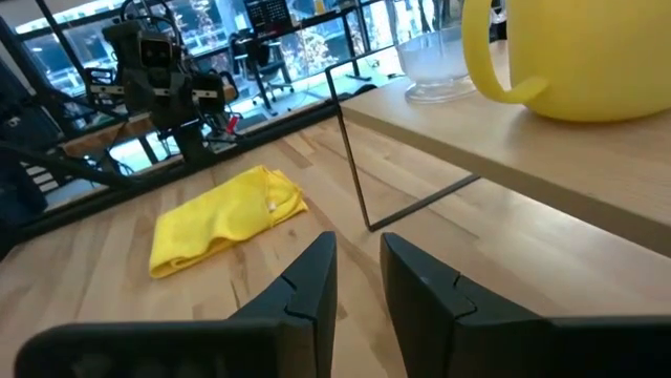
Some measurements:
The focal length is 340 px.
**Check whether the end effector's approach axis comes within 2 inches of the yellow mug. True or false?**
False.

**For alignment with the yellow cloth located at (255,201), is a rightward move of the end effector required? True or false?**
False.

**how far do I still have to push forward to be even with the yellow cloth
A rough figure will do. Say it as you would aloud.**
Fourteen inches.

